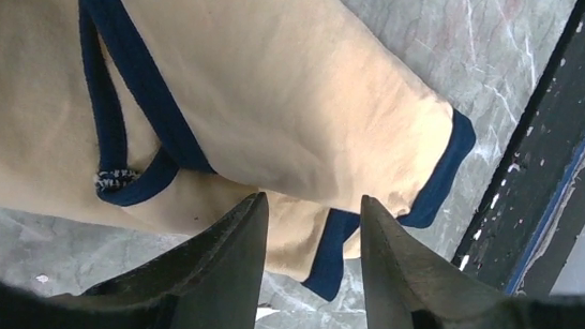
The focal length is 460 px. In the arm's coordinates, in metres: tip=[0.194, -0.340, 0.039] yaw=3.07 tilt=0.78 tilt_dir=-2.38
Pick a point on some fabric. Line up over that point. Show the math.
Fabric: at (271, 104)
Spot straight below the gripper: (301, 196)
Error right in the picture ≈ -0.009 m
Error up in the picture ≈ 0.032 m
Picture right, in the arm's axes = (cos(yaw), sin(yaw)) = (cos(3.07), sin(3.07)) = (-0.997, 0.072)
Picture up, in the arm's axes = (-sin(yaw), cos(yaw)) = (-0.072, -0.997)
Move = error right × picture right + error up × picture up = -0.009 × (-0.997, 0.072) + 0.032 × (-0.072, -0.997) = (0.007, -0.033) m
New position = tip + move = (0.194, -0.340) + (0.007, -0.033) = (0.201, -0.373) m
Length of the move = √(0.007² + (-0.033)²) = 0.034 m
Lined up before the move (within 0.02 m)? 0.034 ≥ 0.02, so no
